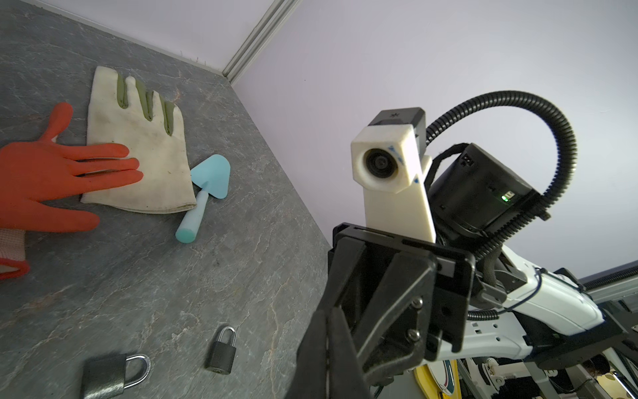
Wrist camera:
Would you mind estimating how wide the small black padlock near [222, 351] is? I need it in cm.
about 3.3 centimetres
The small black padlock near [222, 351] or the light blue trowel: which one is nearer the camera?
the small black padlock
